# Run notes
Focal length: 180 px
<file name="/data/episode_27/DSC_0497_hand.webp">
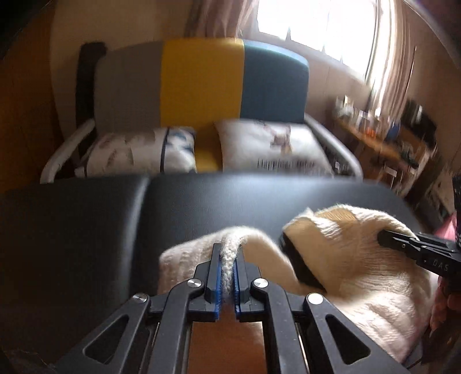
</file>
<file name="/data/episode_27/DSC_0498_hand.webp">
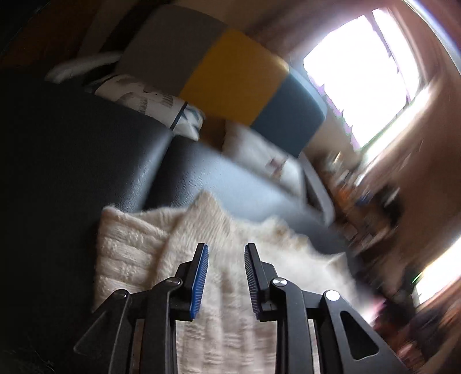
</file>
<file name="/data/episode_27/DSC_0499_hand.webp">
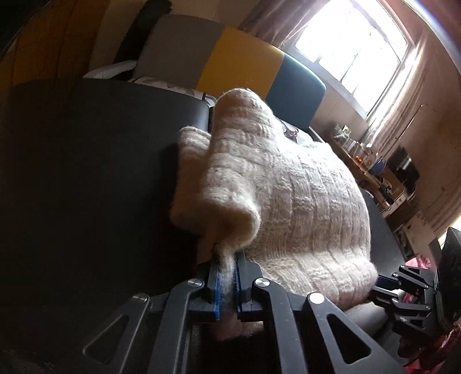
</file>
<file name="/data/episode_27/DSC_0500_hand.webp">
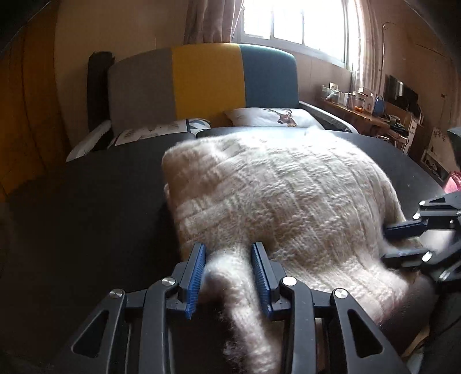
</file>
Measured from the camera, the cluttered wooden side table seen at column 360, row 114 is 88.4 cm away.
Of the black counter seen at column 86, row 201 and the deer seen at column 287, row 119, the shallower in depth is the black counter.
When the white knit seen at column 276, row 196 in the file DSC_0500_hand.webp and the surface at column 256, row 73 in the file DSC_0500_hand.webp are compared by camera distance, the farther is the surface at column 256, row 73 in the file DSC_0500_hand.webp.
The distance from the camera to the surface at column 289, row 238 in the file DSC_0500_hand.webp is 11.5 cm.
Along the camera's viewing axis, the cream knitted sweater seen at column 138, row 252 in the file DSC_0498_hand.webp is 14.8 cm out.
